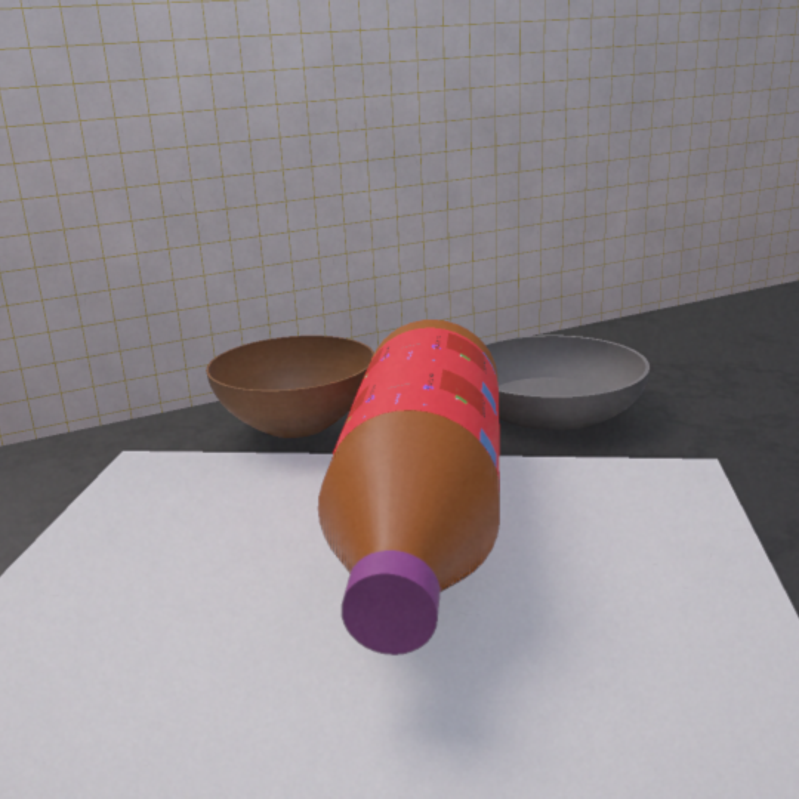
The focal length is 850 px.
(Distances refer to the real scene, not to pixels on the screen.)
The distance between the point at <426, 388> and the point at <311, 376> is 18.5 centimeters.
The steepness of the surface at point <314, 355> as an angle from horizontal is 67°.
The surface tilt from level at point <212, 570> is 0°.
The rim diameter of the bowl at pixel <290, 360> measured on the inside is 9.3 centimeters.
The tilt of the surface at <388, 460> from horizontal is 29°.
